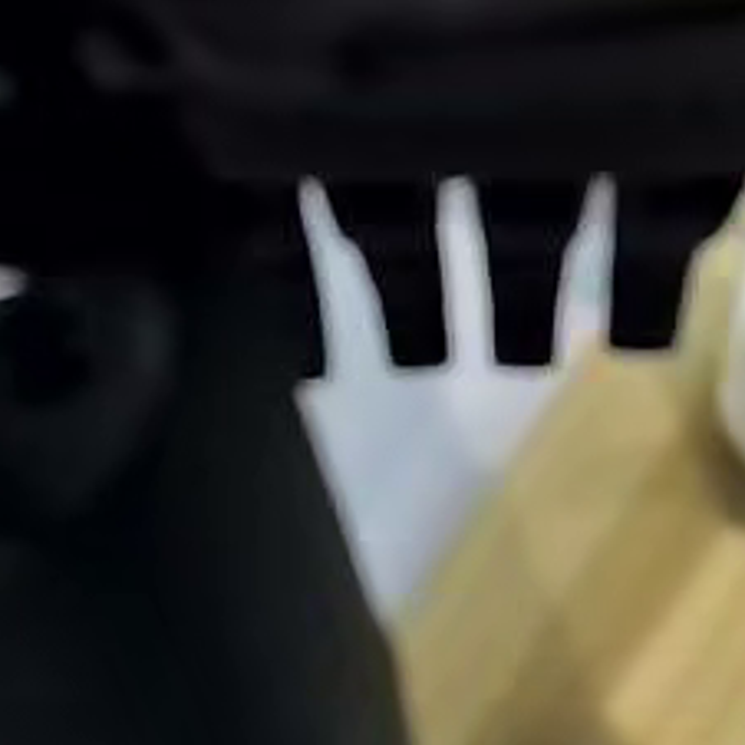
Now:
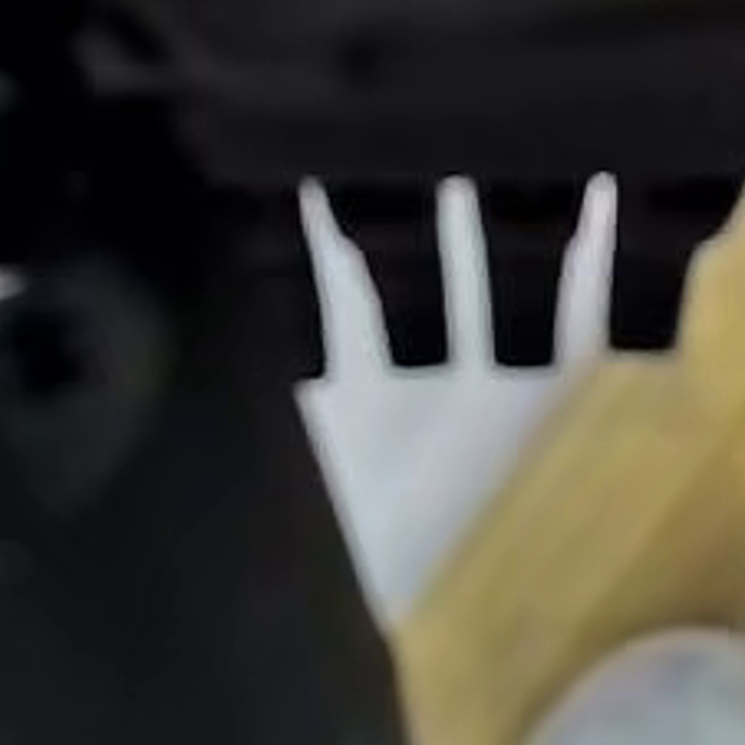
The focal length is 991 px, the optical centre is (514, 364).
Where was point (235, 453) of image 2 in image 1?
on the gripper
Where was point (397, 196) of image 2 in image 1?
on the gripper
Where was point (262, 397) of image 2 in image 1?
on the gripper
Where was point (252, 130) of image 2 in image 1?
on the gripper
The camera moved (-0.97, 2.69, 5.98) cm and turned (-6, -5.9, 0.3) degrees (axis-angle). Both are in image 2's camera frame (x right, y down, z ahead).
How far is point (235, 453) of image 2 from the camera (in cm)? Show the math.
Match in image 1: it moves with the camera, so can't triangulate
Depth by eye ~ 6.9 cm
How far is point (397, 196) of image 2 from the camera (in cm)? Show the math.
Match in image 1: it moves with the camera, so can't triangulate
Depth by eye ~ 11.8 cm
